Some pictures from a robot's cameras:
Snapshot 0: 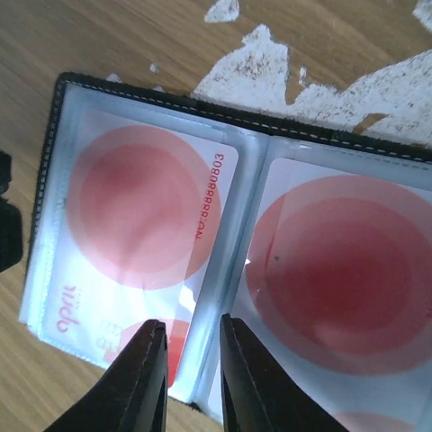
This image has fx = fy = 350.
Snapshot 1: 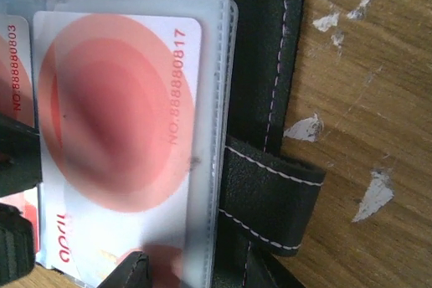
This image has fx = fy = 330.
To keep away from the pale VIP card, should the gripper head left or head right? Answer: right
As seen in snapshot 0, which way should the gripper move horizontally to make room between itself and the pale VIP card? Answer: right
